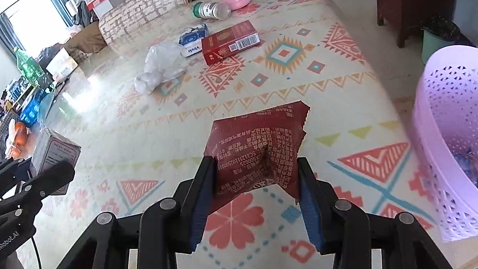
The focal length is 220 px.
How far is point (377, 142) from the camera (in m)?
0.165
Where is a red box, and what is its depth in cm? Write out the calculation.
Pixel: (238, 37)
Opposite edges: (202, 53), (255, 30)
Apparent size = sqrt((255 - 202)**2 + (53 - 30)**2) = 58 px
True size ~ 8.6 cm
Distance from the camera = focal length * true size / apparent size = 220 * 8.6 / 58 = 32.6 cm
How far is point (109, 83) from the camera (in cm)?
45.1
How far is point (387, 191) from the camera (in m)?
0.135
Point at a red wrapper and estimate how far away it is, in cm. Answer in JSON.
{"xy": [254, 147], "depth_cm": 10.5}
